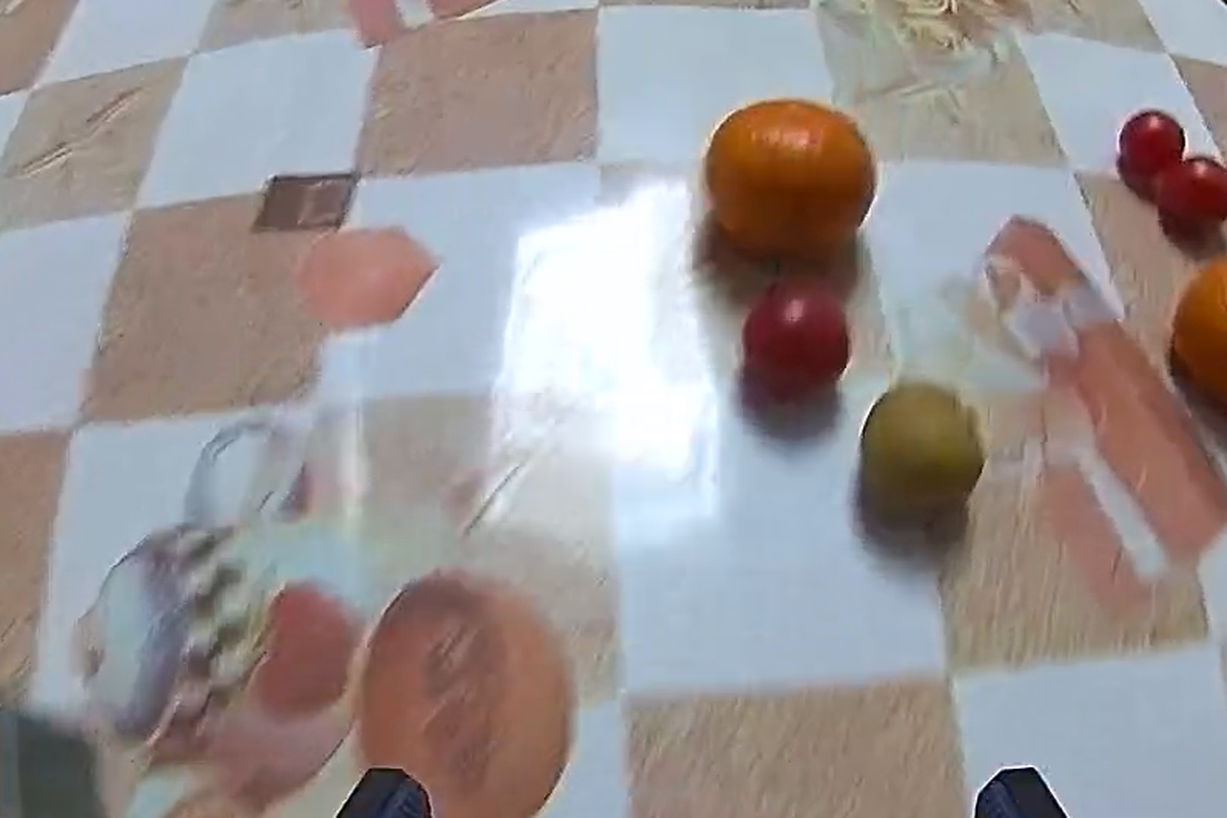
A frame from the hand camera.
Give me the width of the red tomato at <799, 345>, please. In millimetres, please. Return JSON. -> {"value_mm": 22}
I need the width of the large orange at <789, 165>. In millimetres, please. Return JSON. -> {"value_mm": 37}
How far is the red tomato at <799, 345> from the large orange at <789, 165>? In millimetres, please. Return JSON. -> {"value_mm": 41}
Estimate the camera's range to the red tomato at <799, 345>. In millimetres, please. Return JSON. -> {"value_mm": 187}
